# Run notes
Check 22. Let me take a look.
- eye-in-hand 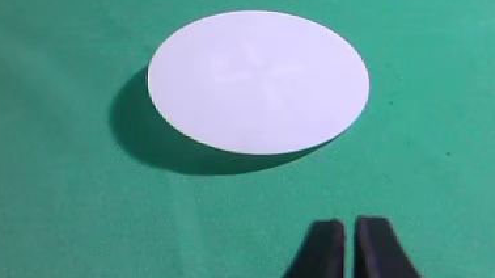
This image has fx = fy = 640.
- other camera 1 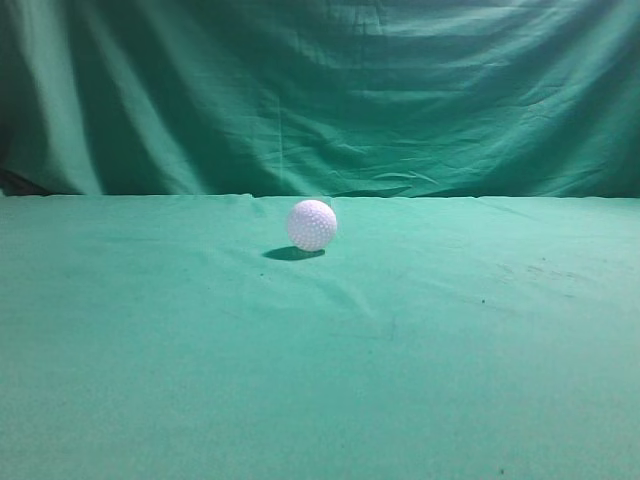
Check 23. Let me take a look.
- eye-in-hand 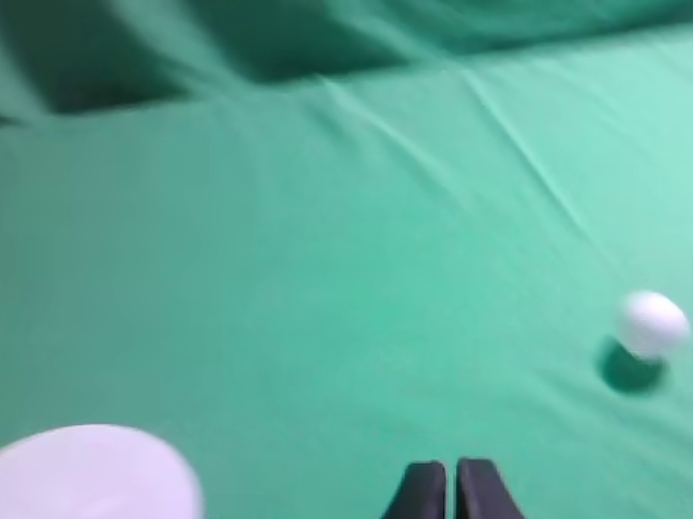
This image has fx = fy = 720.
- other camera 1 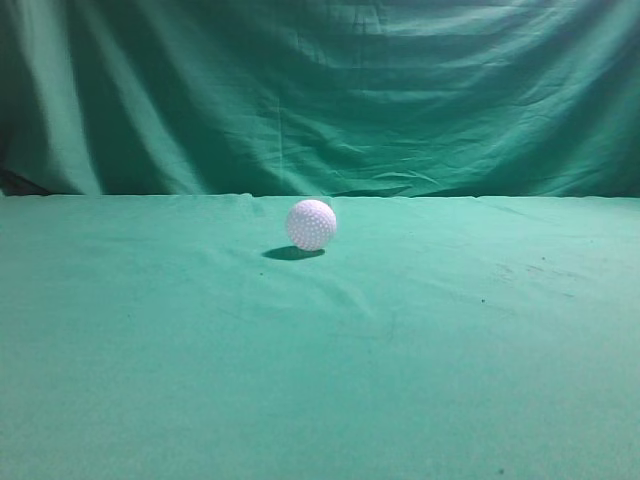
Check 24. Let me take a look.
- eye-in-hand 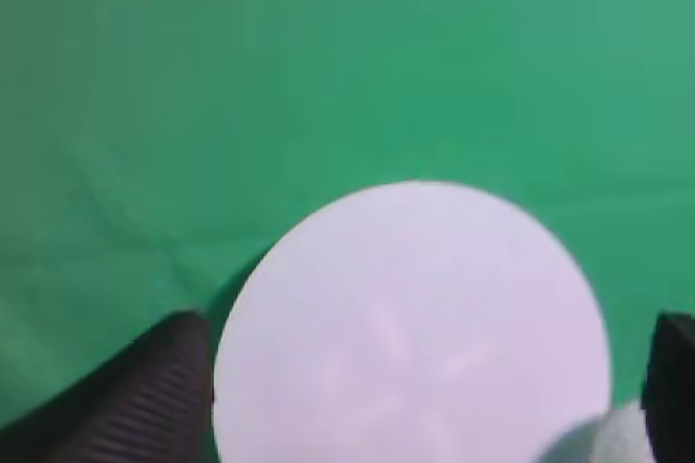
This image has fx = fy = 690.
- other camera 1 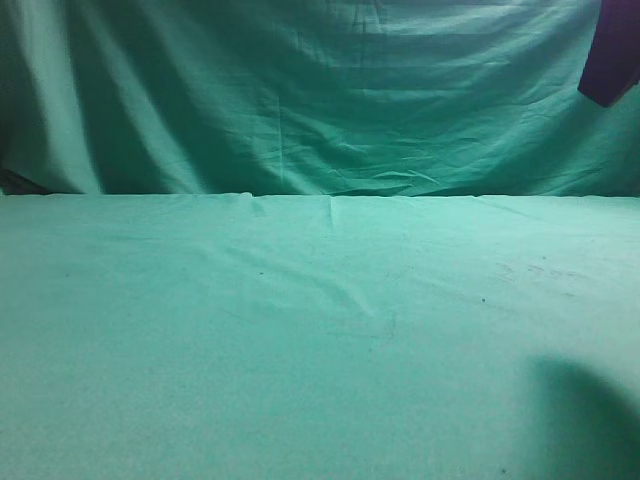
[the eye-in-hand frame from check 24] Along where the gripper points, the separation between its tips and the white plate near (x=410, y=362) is 3 inches.
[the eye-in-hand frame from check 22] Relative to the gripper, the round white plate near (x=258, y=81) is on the left.
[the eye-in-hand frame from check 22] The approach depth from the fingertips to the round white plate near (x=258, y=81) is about 9 inches.
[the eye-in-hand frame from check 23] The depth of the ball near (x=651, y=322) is 16 inches.
